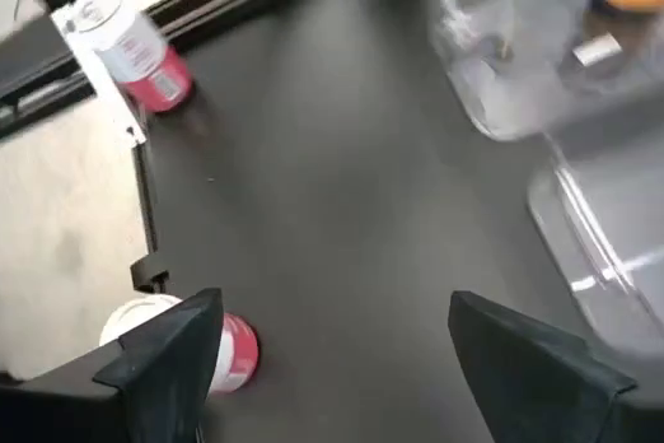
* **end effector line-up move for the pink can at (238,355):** Left: 0.055 m, then down: 0.135 m
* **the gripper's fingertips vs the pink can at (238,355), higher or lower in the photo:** Higher
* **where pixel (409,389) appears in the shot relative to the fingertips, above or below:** Below
